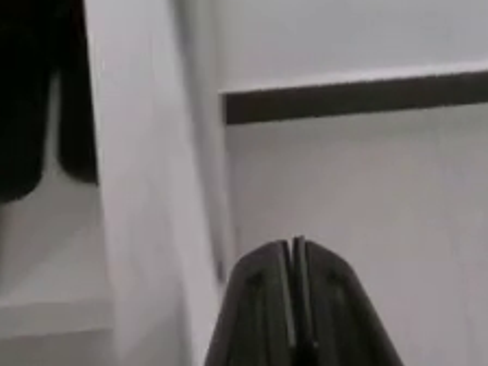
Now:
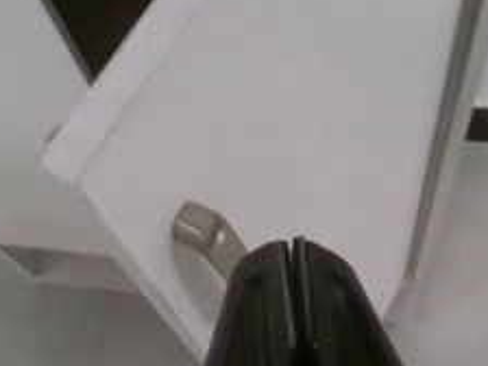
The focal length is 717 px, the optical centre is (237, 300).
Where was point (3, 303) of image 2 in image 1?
out of view
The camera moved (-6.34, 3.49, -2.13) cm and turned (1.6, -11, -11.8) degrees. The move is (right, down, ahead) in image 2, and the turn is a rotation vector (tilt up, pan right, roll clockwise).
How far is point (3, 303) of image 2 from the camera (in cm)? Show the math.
Match in image 1: out of view, so can't triangulate
Depth ≈ 111.1 cm
